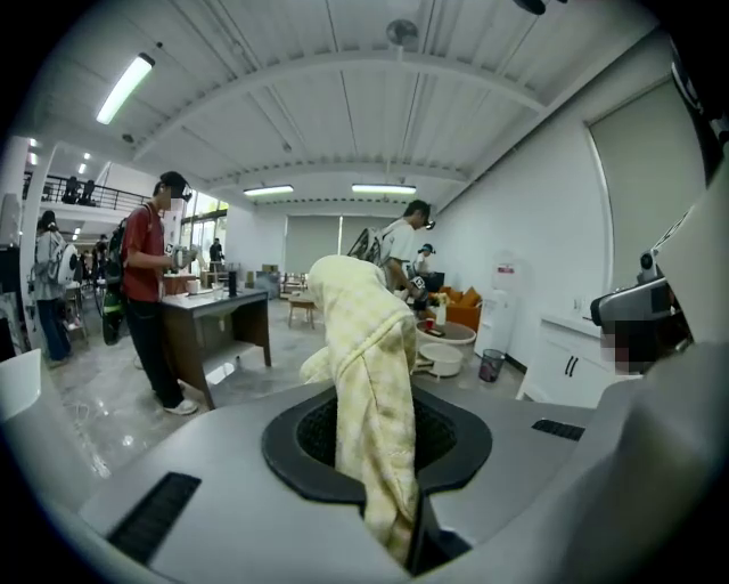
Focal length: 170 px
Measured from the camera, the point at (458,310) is 235 cm away.
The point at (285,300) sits 413 cm from the camera.
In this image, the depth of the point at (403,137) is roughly 187 cm.
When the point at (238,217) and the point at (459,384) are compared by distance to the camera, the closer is the point at (459,384).
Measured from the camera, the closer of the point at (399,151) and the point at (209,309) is the point at (209,309).
